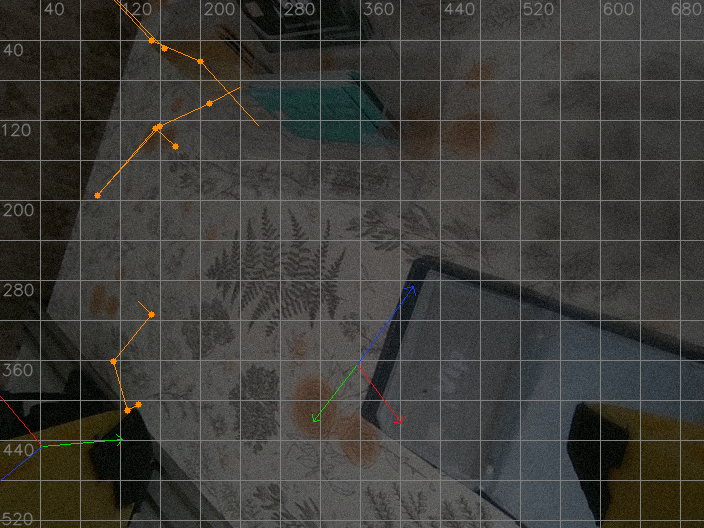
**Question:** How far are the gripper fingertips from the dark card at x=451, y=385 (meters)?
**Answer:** 0.144 metres

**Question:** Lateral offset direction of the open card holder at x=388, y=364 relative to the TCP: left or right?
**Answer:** Right

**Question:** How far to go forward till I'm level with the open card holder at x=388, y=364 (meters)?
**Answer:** 0.137 metres

